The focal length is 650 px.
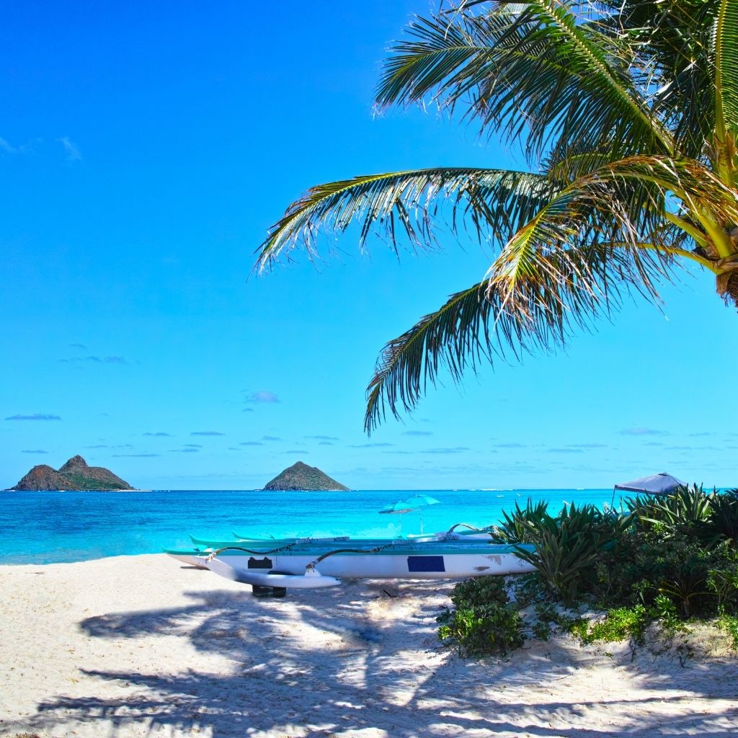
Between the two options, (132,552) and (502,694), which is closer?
(502,694)

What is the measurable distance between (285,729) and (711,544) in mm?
4658

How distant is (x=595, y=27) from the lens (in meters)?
5.75

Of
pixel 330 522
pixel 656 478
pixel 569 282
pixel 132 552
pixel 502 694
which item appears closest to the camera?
pixel 569 282

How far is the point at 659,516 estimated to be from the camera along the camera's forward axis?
26.2ft

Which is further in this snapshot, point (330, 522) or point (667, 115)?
point (330, 522)

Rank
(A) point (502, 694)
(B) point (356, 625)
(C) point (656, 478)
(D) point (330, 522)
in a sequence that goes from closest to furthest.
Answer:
(A) point (502, 694) < (B) point (356, 625) < (C) point (656, 478) < (D) point (330, 522)

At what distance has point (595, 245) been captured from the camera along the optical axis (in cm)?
549

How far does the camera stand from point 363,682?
17.2 ft

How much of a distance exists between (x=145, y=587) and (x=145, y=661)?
2742 mm

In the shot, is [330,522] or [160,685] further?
[330,522]

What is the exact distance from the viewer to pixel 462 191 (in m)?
6.65

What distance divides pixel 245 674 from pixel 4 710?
6.04ft

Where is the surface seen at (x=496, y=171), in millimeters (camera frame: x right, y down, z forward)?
(1326, -2055, 6820)

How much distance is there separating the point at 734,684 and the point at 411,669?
244 cm

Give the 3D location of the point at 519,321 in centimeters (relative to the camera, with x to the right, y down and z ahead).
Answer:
(138, -44, 602)

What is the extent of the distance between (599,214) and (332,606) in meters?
5.32

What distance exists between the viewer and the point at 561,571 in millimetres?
6500

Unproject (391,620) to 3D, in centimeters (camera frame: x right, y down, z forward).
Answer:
(25, 277, 723)

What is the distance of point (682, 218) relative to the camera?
5719mm

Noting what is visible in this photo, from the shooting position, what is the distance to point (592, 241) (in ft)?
18.0

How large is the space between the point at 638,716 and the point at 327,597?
4676 millimetres

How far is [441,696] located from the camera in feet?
15.7
